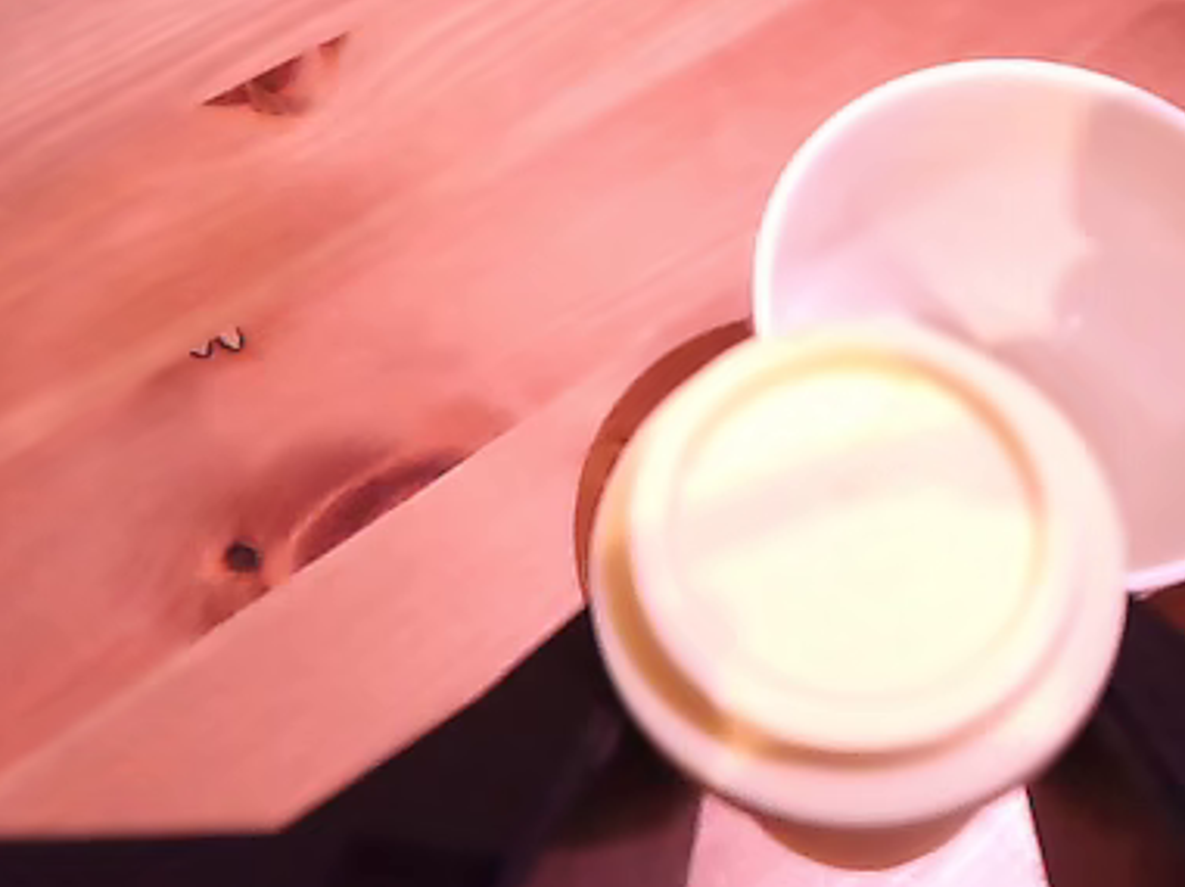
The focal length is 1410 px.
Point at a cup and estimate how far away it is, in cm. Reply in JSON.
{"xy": [859, 555], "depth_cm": 8.4}
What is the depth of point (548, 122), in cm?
27.7
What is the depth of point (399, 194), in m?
0.265
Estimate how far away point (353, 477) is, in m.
0.239
